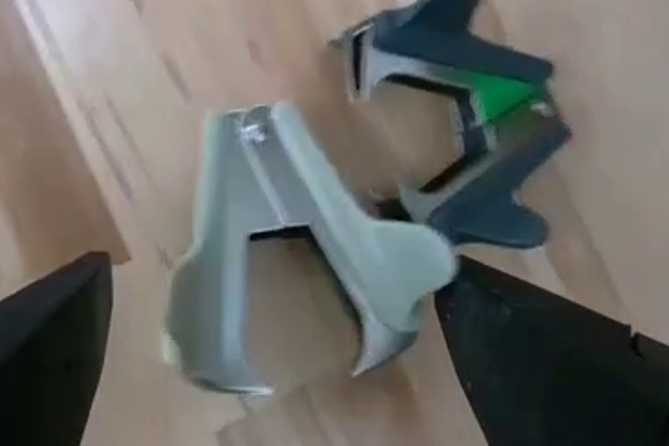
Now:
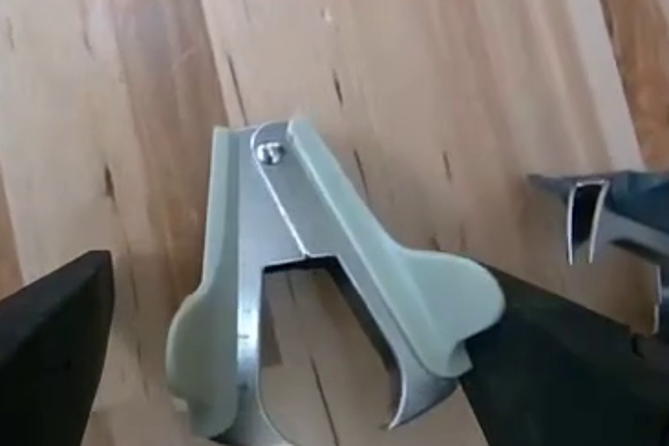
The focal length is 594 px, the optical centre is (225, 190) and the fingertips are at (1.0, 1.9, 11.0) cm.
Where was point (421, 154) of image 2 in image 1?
[227, 43]
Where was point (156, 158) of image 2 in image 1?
out of view
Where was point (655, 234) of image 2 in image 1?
[428, 66]
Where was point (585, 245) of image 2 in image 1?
[361, 85]
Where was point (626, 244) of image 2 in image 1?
[401, 78]
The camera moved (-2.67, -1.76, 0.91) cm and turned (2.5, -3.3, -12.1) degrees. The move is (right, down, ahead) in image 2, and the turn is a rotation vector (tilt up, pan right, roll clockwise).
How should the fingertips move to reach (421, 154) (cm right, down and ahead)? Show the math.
Match in image 1: (227, 43)
Lens distortion: small
Without the rotation = (227, 43) rotated by (-2.5, 3.3, 12.1) degrees = (289, 77)
Disparity in x = 289 − 421 = -132 px
Pixels from centre = 289 − 225 = 64 px
Depth = (focal length × move right − pixels from centre × move ahead) ÷ disparity = (594 × (-2.67) − 64 × 0.91) ÷ (-132) = (-1585.98 − 58.24) ÷ (-132) = -1644.22 ÷ (-132) = 12.5 cm
Right of the camera = (x − centre x) × depth ÷ focal length = (421 − 225) × 12.5 ÷ 594 = 4.1 cm
Down from the camera = (y − centre y) × depth ÷ focal length = (154 − 190) × 12.5 ÷ 594 = -0.8 cm
Offset = (right, down, depth) − fingertips = (4.1, -0.8, 12.5) − (1.0, 1.9, 11.0) = (3.1, -2.7, 1.5) cm
Between the fingers? no
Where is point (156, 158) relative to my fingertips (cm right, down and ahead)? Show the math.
Match in image 1: out of view, so can't triangulate
Depth by eye ≈ 11.7 cm
Right of the camera = (x − centre x) × depth ÷ focal length = (156 − 225) × 11.7 ÷ 594 = -1.4 cm
Down from the camera = (y − centre y) × depth ÷ focal length = (158 − 190) × 11.7 ÷ 594 = -0.6 cm
Offset = (right, down, depth) − fingertips = (-1.4, -0.6, 11.7) − (1.0, 1.9, 11.0) = (-2.4, -2.5, 0.7) cm
Between the fingers? no
